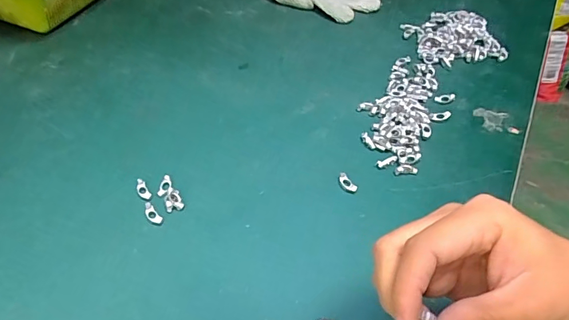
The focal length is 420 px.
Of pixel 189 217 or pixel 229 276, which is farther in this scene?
pixel 189 217

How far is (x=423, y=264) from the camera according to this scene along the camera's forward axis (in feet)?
0.59

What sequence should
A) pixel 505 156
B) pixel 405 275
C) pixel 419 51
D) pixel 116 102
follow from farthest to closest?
pixel 419 51, pixel 116 102, pixel 505 156, pixel 405 275

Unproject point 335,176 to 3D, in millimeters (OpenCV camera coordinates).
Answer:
(46, 15, 381)

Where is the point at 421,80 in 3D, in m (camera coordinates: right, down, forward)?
(0.152, -0.089, 0.465)

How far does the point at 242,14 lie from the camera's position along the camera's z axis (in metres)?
0.58

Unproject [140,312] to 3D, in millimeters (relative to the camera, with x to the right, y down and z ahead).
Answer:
(-103, 110, 301)

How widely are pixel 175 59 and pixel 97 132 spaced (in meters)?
0.14

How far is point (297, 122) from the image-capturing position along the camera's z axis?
437 millimetres

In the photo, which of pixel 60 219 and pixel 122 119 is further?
pixel 122 119

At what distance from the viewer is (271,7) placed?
0.59 metres

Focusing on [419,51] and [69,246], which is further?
[419,51]

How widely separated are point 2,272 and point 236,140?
22.0cm

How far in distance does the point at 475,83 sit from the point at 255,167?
10.69 inches

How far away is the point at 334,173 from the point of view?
0.38 meters

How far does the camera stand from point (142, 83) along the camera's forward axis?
1.557 feet

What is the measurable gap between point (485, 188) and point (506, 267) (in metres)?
0.20

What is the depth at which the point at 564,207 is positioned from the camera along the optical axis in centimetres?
127.3

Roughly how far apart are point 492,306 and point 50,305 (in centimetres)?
28.9

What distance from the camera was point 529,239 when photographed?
0.624 ft

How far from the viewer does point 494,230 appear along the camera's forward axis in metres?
0.19

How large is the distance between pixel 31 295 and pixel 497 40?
55.4cm

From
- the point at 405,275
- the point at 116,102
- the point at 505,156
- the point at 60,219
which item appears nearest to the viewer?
the point at 405,275
